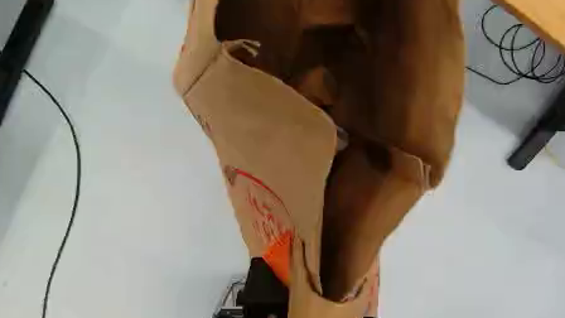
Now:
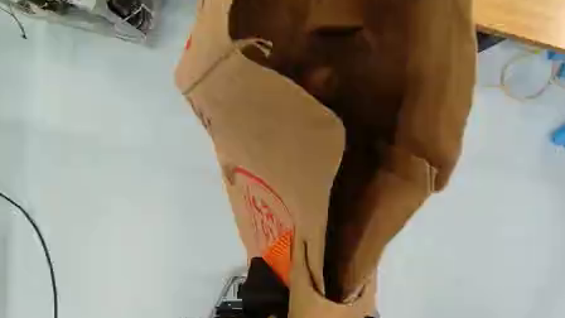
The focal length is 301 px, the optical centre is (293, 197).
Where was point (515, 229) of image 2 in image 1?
[535, 303]
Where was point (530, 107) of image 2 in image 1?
out of view
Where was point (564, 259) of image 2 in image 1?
out of view
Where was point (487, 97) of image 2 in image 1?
[552, 175]
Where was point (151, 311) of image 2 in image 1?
[164, 270]
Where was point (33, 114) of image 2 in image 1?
[118, 34]
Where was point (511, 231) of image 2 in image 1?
[531, 305]
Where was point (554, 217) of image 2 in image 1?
out of view
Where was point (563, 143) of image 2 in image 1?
out of view
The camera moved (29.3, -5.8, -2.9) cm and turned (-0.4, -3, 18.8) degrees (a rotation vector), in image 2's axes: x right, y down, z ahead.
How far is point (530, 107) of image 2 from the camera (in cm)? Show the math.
Match in image 1: out of view, so can't triangulate
Estimated depth ≈ 126.0 cm
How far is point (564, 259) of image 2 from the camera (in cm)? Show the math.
Match in image 1: out of view, so can't triangulate
Estimated depth ≈ 136.8 cm
